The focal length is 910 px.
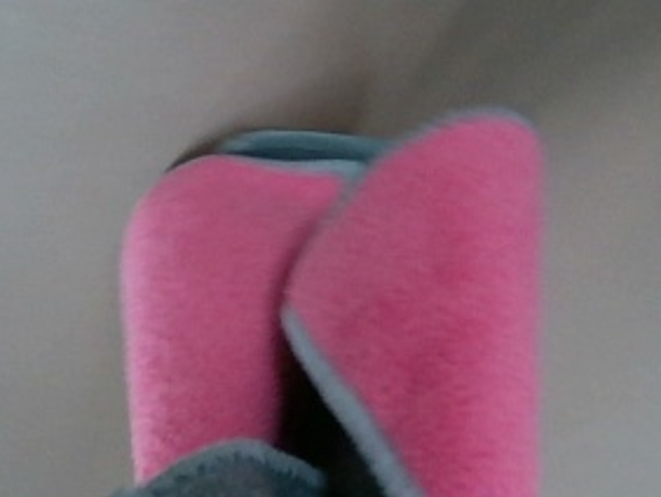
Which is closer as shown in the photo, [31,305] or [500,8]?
[500,8]

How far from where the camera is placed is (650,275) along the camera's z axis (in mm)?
354

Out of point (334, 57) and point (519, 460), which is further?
point (334, 57)

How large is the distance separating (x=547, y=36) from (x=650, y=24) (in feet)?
0.117

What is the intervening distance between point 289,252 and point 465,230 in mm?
43

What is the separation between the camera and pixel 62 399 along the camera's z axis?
35.4 centimetres

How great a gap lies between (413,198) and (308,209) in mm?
33

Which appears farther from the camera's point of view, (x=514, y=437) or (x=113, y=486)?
(x=113, y=486)

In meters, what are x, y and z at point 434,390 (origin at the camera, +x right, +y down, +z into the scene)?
(0.019, 0.026, 0.168)

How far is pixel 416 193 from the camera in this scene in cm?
21.4

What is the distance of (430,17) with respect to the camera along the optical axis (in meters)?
0.300

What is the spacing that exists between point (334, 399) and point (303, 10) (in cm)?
16.3

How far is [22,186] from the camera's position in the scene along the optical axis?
0.313 meters

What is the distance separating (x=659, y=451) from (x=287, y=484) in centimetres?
28.5

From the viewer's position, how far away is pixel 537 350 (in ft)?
1.193

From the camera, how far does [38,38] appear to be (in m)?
0.292

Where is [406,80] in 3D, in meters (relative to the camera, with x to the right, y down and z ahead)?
(0.026, -0.057, 0.309)

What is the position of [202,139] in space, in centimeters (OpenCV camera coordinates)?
(-4.4, -3.7, 31.2)

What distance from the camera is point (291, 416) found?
0.185 m

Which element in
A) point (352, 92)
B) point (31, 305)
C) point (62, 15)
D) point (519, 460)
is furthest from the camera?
point (31, 305)

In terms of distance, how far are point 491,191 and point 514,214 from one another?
0.067 ft

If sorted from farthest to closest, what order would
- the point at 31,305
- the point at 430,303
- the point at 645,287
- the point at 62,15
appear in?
the point at 645,287
the point at 31,305
the point at 62,15
the point at 430,303

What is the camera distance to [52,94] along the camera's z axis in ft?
0.983
